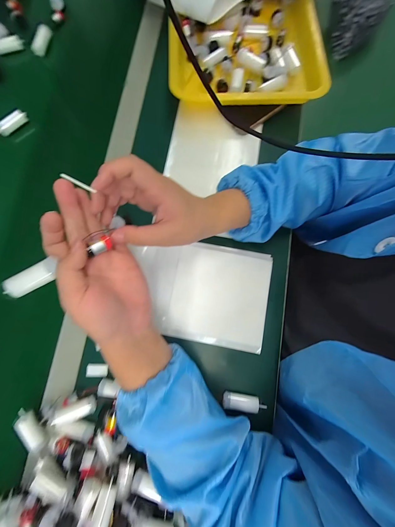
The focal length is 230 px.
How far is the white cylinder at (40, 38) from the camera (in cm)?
44.4
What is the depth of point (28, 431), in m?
0.29
